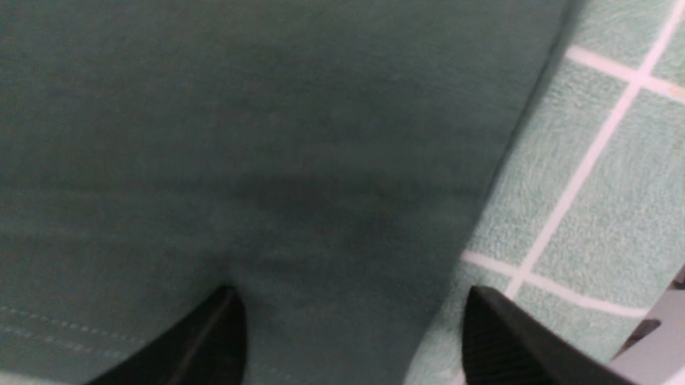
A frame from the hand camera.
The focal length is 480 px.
The actual distance between the surface at (540,151) and the surface at (119,104) is close to 9 cm.
The range from the camera to the surface at (447,56) is 10 cm.
The distance between the camera and the surface at (119,104) comes out to 10 cm.
As the crow flies, the surface at (447,56) to the surface at (570,292) is 7 cm.
Seen from the camera, the surface at (445,113) lies at a depth of 10 cm.
The surface at (580,52) lies at roughly 10 cm from the camera.
From the surface at (445,113) to the surface at (580,52) it is 3 cm.
